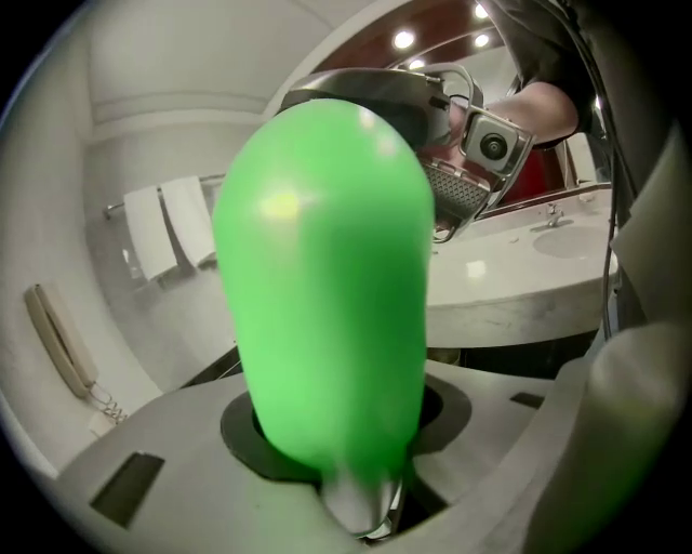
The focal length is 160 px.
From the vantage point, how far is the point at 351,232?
43 mm

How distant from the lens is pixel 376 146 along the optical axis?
1.81 inches

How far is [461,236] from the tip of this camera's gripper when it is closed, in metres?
1.036

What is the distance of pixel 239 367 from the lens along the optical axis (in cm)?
58.1

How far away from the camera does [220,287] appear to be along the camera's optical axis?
1.974 ft

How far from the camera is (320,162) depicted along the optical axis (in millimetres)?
43

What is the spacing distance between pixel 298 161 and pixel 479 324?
613 millimetres

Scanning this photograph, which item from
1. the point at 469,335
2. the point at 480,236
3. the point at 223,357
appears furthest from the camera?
the point at 480,236

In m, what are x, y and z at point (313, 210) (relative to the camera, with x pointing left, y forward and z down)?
(0.009, 0.043, -0.016)

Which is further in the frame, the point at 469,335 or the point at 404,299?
the point at 469,335

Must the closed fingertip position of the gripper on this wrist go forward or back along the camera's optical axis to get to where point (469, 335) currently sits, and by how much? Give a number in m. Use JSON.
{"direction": "forward", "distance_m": 0.340}

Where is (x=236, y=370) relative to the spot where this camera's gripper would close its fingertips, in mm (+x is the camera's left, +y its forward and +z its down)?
(485, 456, 390)

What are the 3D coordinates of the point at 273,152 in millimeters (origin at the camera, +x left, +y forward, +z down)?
(23, 44, -39)

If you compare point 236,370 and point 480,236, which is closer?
point 236,370

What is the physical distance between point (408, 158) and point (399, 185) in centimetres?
1.6

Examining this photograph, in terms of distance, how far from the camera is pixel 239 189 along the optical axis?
47mm

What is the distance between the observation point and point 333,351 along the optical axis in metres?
0.045

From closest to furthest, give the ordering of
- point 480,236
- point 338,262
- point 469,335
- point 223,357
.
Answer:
point 338,262
point 469,335
point 223,357
point 480,236

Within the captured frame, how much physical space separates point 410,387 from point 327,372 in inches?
1.45

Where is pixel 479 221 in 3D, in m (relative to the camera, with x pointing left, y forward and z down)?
(-0.769, 0.751, -0.278)

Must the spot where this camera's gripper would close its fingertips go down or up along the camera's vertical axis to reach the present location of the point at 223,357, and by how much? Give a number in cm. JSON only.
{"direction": "down", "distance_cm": 32.0}

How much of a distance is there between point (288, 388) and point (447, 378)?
0.074 m

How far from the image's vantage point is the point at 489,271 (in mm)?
485

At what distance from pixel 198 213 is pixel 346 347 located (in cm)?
77.8

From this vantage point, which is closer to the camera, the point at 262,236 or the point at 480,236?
the point at 262,236

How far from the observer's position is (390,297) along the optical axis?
48mm
